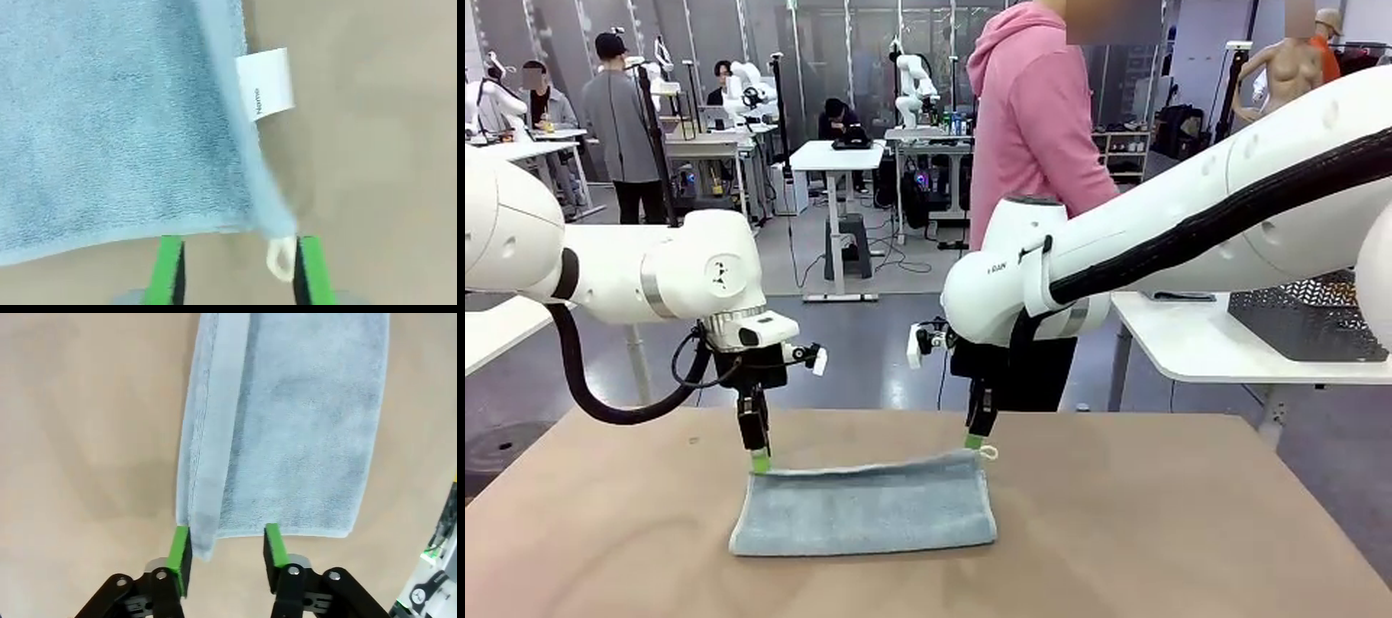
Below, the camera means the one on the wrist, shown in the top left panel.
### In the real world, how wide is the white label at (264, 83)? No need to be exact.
~26 millimetres

